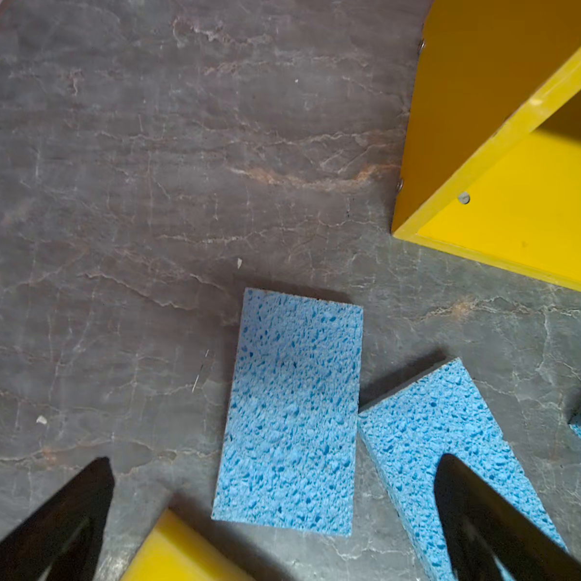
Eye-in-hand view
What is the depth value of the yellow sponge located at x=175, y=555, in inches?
It's 6.1 inches away.
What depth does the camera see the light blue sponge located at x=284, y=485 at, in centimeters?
I'd estimate 18.2 centimeters.
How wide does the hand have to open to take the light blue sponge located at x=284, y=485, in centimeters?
Roughly 7.5 centimeters.
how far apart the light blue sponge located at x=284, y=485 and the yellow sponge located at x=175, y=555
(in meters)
Roughly 0.062 meters in a straight line.
